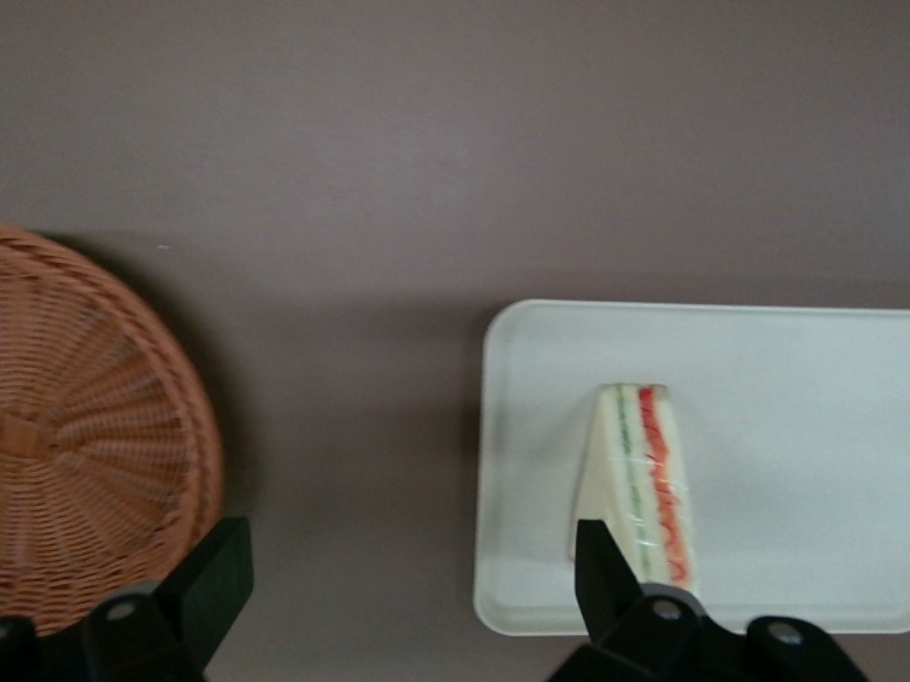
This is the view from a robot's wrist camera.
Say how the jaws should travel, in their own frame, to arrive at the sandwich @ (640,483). right 125 millimetres; down 60 millimetres; forward 168 millimetres
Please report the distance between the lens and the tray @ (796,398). ~401 millimetres
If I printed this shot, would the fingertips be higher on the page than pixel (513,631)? yes
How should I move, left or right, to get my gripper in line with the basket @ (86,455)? left
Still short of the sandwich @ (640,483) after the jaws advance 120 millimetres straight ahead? yes
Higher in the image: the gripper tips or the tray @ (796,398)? the tray @ (796,398)
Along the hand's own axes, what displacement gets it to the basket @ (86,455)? left 246 millimetres; down 58 millimetres; forward 213 millimetres
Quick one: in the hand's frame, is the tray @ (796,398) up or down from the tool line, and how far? down 24 millimetres
